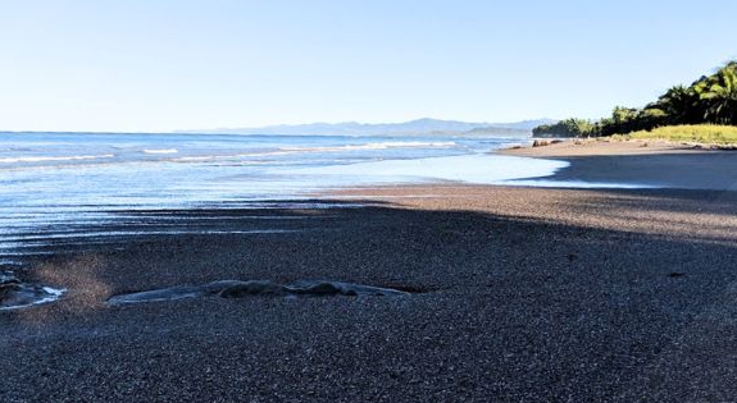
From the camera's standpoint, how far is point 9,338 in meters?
4.45

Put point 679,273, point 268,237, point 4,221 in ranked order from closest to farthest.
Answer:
point 679,273
point 268,237
point 4,221

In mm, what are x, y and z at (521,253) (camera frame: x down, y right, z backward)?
(502, 1450, -7473)

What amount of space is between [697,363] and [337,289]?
101 inches

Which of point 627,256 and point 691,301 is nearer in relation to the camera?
point 691,301

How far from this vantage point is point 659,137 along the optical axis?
53.4 meters

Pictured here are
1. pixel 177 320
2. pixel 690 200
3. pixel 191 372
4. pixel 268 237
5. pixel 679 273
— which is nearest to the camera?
pixel 191 372

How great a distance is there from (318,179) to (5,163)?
671 inches

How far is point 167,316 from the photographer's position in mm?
4962

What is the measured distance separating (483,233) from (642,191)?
7782 mm

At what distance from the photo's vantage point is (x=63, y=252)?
7858 mm

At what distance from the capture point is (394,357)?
4.01 m

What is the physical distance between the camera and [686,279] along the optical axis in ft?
20.0

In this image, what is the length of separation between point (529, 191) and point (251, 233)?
825 cm

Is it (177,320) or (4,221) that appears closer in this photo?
(177,320)

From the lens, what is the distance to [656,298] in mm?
5409

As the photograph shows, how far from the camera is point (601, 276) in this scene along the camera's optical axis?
6.21m

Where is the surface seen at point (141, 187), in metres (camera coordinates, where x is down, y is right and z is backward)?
(-0.33, -5.24, -17.77)

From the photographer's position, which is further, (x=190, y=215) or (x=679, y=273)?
(x=190, y=215)

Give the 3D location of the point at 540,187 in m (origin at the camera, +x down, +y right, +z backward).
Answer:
(-0.31, 3.77, -17.29)

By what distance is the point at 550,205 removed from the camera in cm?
1261

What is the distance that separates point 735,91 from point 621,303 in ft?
202

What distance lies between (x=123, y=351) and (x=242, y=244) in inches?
164
